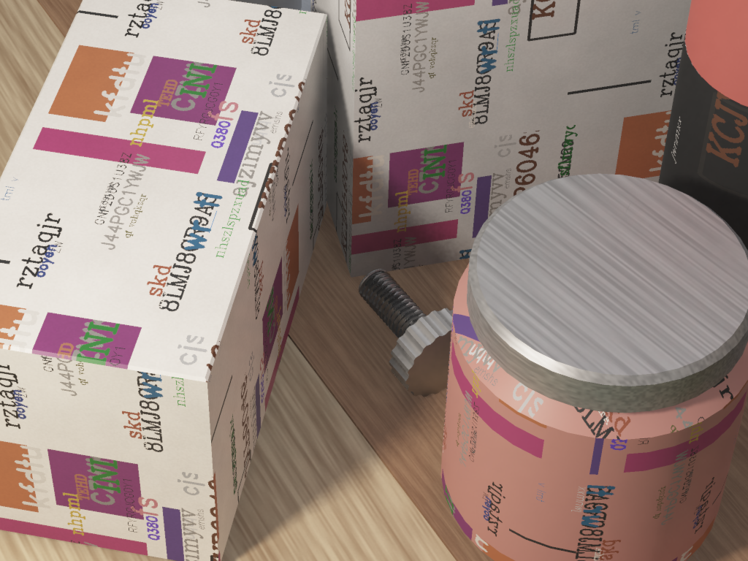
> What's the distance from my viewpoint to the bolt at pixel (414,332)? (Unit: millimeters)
611
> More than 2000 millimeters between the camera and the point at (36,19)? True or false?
false
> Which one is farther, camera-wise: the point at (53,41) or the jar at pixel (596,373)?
point at (53,41)
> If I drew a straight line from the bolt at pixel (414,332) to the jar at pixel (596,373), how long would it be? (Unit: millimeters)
112
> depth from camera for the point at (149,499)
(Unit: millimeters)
562
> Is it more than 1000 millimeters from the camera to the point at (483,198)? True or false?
false
